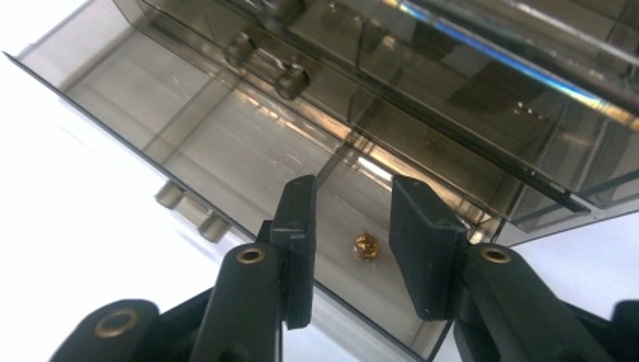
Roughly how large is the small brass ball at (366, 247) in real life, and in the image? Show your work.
Actual size ≈ 1.3 cm
Edges: (356, 237), (376, 257)
Apparent size = √((376 − 356)² + (257 − 237)²) = 28 px
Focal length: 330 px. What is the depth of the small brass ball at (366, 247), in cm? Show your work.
Distance from the camera = focal length × actual size ÷ apparent size = 330 × 1.3 ÷ 28 = 15.3 cm
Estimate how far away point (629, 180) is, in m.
0.073
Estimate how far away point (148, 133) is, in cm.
17.2
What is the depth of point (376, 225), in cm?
15.5
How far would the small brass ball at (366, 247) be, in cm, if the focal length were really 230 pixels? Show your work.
Distance from the camera = focal length × actual size ÷ apparent size = 230 × 1.3 ÷ 28 = 10.7 cm
